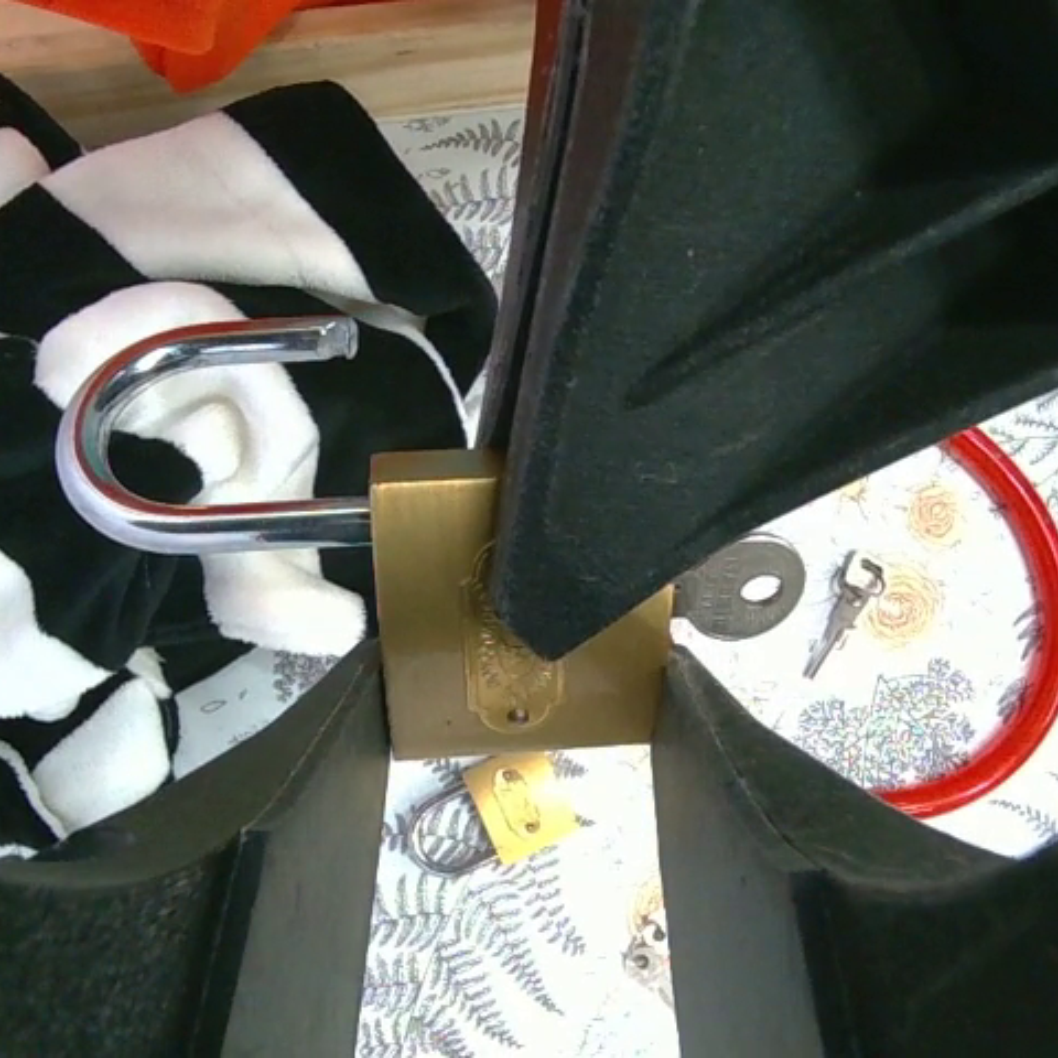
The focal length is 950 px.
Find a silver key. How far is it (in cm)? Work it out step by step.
Location: (862, 578)
Edges: (805, 674), (872, 563)
Span in the image = √((872 − 805)² + (674 − 563)²) = 130 px
True span ≈ 5.2 cm
Depth = focal length × true span ÷ span in the image = 950 × 5.2 ÷ 130 = 38.0 cm
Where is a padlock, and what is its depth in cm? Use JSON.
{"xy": [479, 699], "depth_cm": 13.1}
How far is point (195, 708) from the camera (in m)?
0.348
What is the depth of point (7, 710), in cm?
26.1
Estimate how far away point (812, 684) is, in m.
0.369
